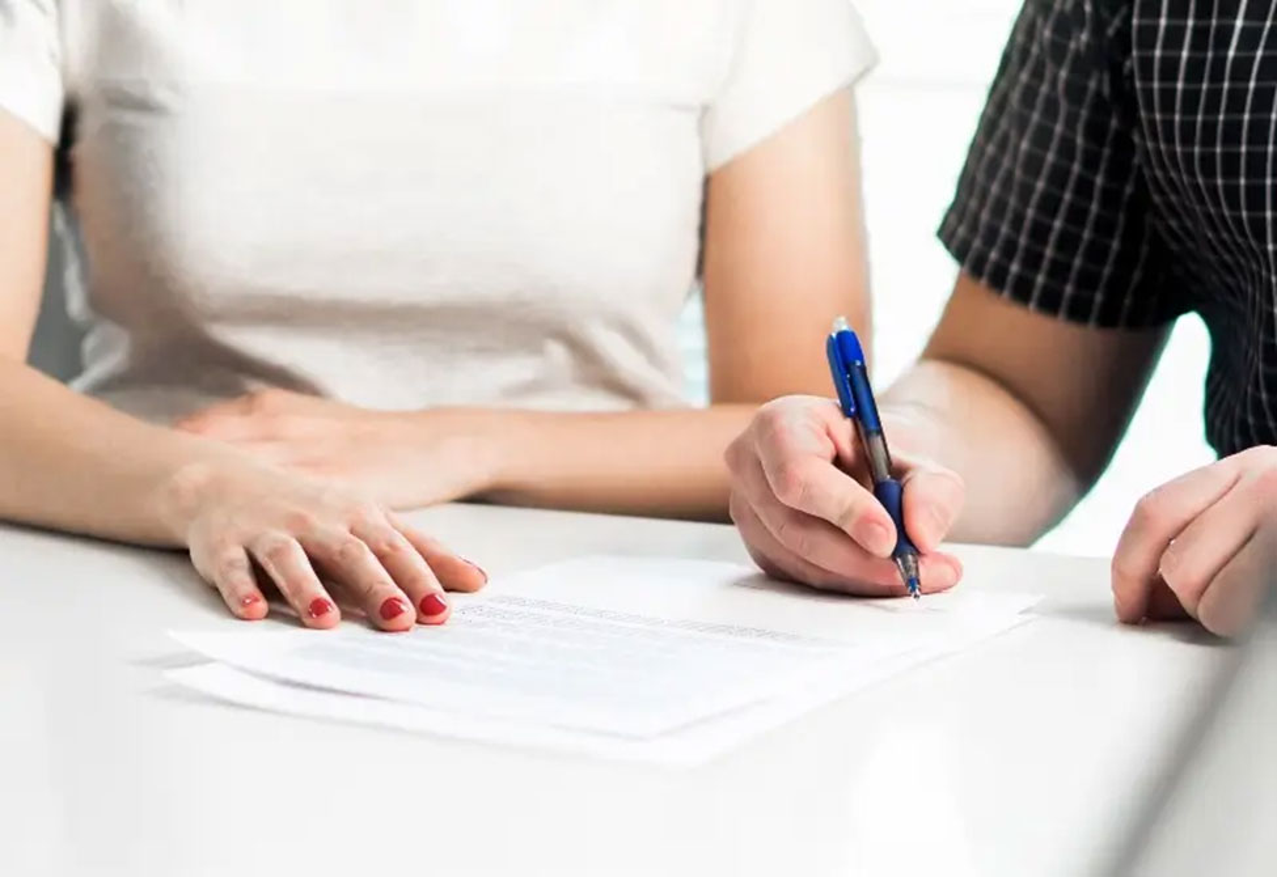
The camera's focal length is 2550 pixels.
the spot at pixel x=462, y=278 to the blue pen at x=872, y=440 depth separation	0.41 m.
range the white document at x=603, y=656 to the pen clip at x=840, y=376	0.23 m.
excess range of the pen clip at x=840, y=376 relative to the white document at x=603, y=656	0.16 m.
the spot at pixel x=685, y=445 camera range	1.47 m.
camera-to-spot at pixel x=758, y=301 distance	1.62 m.
